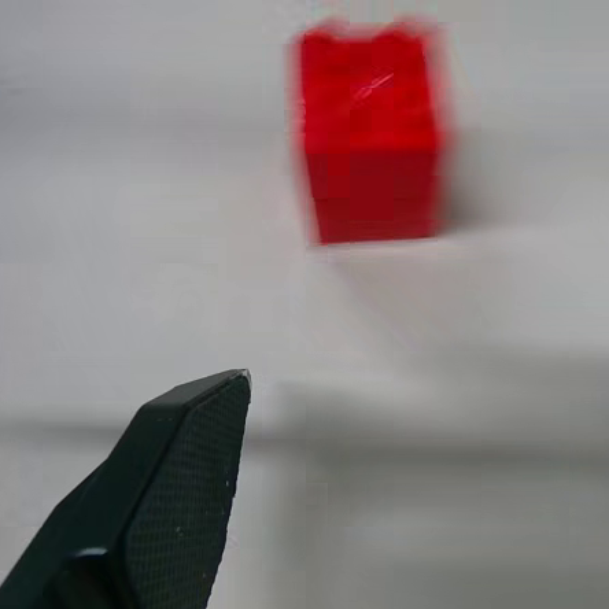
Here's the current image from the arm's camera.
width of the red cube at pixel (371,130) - 2.8 cm
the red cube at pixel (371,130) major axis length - 4.4 cm
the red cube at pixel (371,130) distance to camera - 10.3 cm
